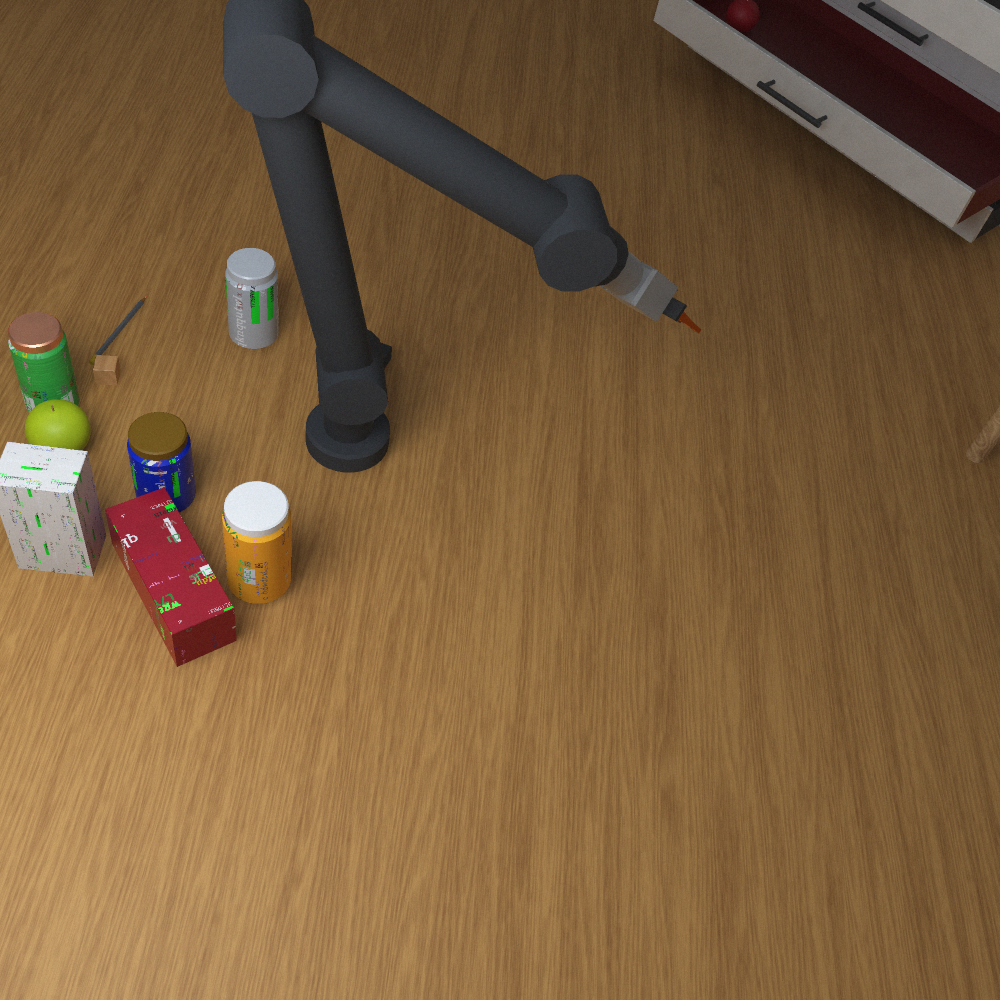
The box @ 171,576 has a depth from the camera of 4.1 feet.
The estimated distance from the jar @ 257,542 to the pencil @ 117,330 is 1.7 feet.
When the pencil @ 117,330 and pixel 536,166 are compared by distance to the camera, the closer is the pencil @ 117,330.
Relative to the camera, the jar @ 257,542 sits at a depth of 4.0 feet.
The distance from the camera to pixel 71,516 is 4.0 feet.
